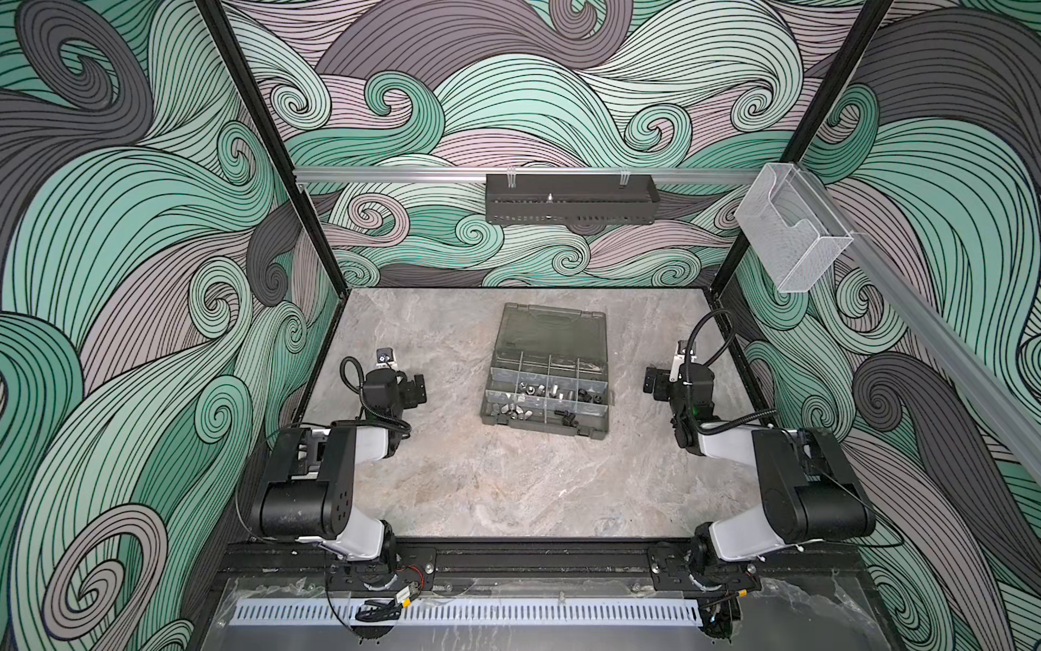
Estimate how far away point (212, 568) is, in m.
0.738
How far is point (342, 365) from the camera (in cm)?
80.7
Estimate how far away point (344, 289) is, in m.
1.256
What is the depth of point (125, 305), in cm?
57.3
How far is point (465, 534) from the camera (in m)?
0.794
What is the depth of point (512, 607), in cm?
71.5
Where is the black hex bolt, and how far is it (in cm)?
(568, 420), 93.4 cm
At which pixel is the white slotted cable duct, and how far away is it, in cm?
(407, 611), 71.2 cm
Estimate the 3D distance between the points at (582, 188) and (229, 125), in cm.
76.2
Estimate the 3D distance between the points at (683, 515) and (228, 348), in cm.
98.8
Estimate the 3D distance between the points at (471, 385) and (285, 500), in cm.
59.4
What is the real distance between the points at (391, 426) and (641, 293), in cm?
85.4
